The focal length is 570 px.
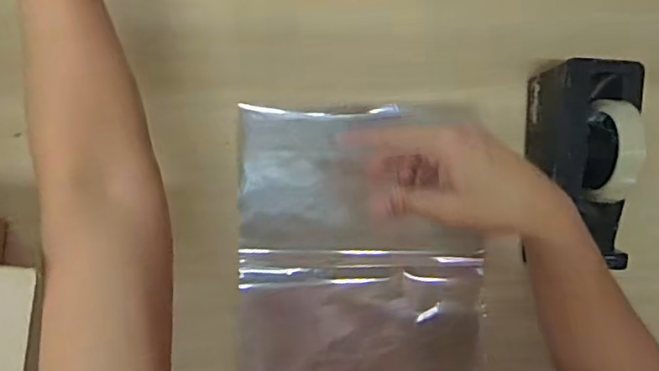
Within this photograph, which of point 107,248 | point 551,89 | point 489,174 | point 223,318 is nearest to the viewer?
point 107,248

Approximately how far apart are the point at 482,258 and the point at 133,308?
400 mm

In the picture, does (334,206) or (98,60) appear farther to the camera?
(334,206)

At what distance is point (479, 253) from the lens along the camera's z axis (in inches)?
23.40

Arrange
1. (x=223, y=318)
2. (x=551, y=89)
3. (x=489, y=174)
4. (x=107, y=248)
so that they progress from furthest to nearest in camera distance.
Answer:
(x=223, y=318) > (x=551, y=89) > (x=489, y=174) > (x=107, y=248)

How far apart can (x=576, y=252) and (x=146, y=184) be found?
0.28m

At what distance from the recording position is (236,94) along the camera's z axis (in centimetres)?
64.2

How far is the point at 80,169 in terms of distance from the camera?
1.135ft

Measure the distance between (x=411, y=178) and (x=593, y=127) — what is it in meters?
0.21

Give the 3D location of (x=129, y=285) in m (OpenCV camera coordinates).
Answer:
(-0.104, 0.052, 0.298)

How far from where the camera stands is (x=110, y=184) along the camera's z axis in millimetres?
344

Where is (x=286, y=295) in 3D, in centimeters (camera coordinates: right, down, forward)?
(-6.0, 15.6, 80.2)

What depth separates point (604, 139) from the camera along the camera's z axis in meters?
0.52

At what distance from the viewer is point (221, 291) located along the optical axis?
2.043ft

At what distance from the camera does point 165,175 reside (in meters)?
0.61

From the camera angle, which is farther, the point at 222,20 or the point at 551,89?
the point at 222,20

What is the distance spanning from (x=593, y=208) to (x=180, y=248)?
42.7 cm

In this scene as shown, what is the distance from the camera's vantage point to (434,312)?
610mm

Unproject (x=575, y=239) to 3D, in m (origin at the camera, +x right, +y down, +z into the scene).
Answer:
(0.159, 0.035, 0.364)

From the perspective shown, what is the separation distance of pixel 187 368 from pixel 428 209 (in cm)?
33.8

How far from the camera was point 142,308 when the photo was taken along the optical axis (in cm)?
29.6

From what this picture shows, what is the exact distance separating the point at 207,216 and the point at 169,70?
161mm

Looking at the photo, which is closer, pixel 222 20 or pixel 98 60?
pixel 98 60
